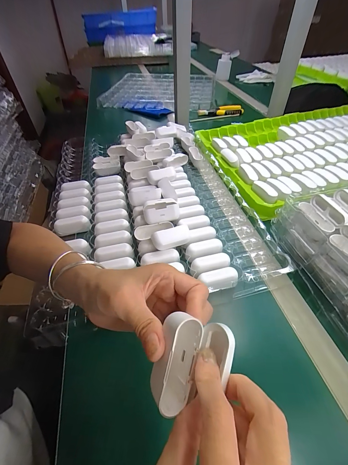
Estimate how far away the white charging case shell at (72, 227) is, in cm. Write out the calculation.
Edge pixels: (53, 229), (90, 222)
Actual span ~ 7.3 cm
Apparent span = sqrt((90 - 53)**2 + (229 - 222)**2) = 38 px
Focal length ~ 230 px
Depth = focal length * actual span / apparent span = 230 * 7.3 / 38 = 44.2 cm
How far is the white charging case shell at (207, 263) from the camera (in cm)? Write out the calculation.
Edge pixels: (190, 270), (229, 256)
Actual span ~ 6.6 cm
Apparent span = sqrt((229 - 190)**2 + (270 - 256)**2) = 41 px
Depth = focal length * actual span / apparent span = 230 * 6.6 / 41 = 37.0 cm
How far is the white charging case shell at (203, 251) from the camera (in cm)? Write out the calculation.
Edge pixels: (185, 256), (222, 243)
Actual span ~ 6.6 cm
Apparent span = sqrt((222 - 185)**2 + (256 - 243)**2) = 39 px
Depth = focal length * actual span / apparent span = 230 * 6.6 / 39 = 38.9 cm
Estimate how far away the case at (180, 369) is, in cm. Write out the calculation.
Edge pixels: (173, 312), (173, 418)
Actual span ~ 7.5 cm
Apparent span = 418 - 312 = 106 px
Depth = focal length * actual span / apparent span = 230 * 7.5 / 106 = 16.3 cm
